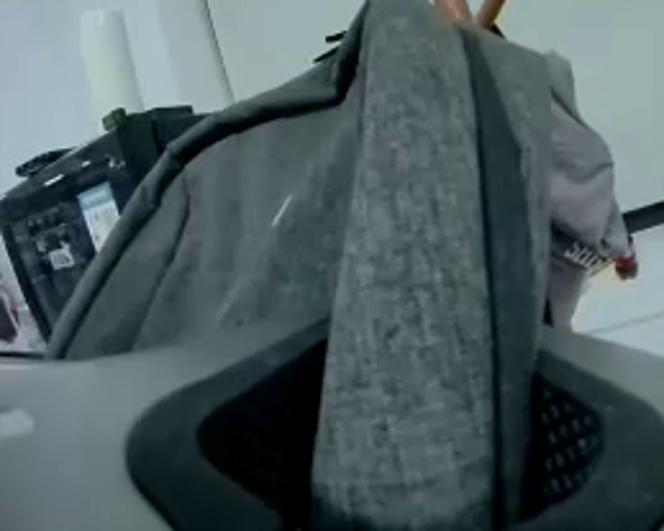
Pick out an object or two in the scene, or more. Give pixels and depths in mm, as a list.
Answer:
- pack (408, 224): 87 mm

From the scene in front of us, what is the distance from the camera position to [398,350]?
8.5cm

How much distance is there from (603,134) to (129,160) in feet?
3.455

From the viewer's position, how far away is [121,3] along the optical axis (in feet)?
3.536

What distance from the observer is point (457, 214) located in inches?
3.37

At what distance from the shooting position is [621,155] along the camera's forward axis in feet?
2.726

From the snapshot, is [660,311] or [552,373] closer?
[552,373]

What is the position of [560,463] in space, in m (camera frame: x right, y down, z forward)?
(0.049, 0.050, 0.083)

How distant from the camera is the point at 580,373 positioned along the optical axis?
0.077 metres

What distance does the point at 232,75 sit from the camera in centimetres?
123.4

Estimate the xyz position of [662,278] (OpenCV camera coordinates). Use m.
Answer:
(0.825, 0.096, 0.805)

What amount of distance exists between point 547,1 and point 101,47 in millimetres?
992

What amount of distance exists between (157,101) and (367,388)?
132.1cm

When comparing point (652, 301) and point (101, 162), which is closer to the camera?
point (101, 162)

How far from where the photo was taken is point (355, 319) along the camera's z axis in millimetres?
89

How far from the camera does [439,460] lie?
3.20 inches

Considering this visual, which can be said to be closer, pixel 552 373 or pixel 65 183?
pixel 552 373

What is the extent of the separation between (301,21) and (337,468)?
1237 millimetres
